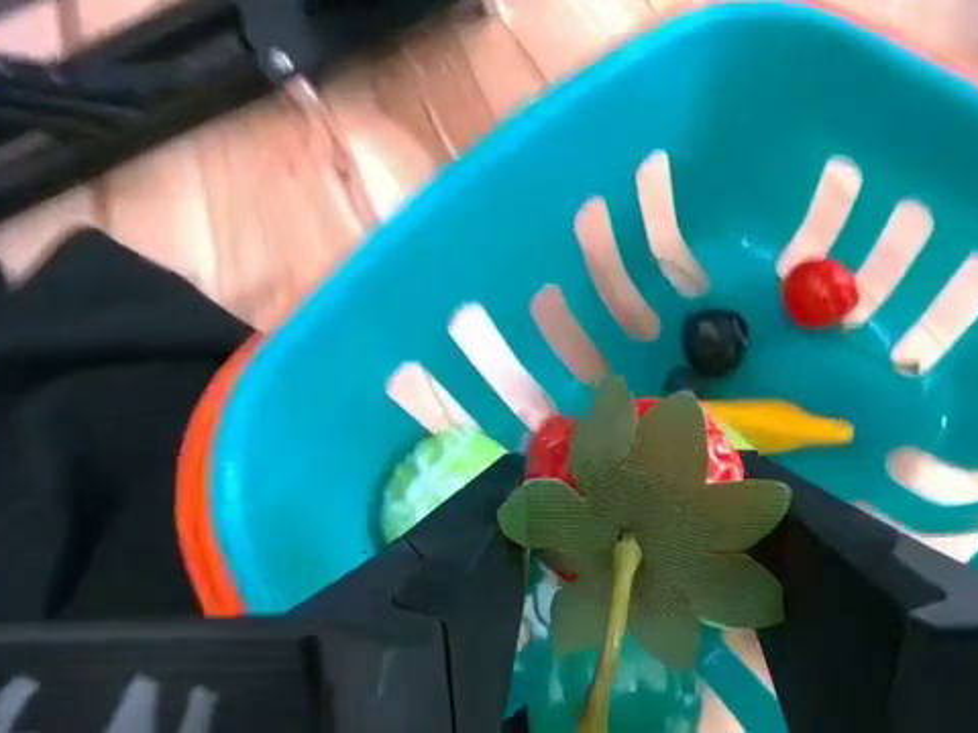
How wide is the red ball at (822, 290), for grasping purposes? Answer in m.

0.025 m

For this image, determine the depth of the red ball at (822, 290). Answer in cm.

23.2 cm

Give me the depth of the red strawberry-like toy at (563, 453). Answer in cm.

9.0 cm

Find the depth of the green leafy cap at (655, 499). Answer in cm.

8.4 cm

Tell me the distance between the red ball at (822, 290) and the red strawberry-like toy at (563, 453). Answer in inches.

6.7 in

